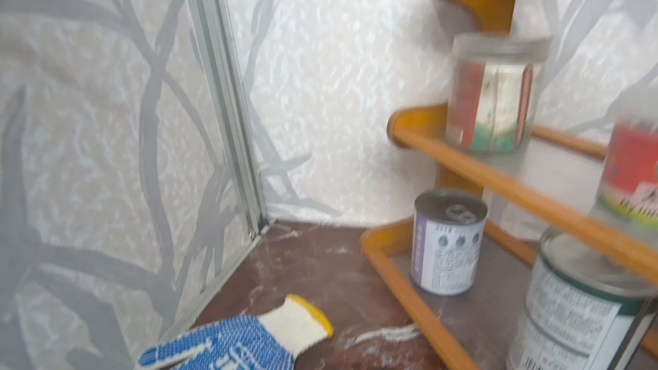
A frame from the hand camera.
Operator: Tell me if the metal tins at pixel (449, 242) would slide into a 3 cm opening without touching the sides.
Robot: Nope
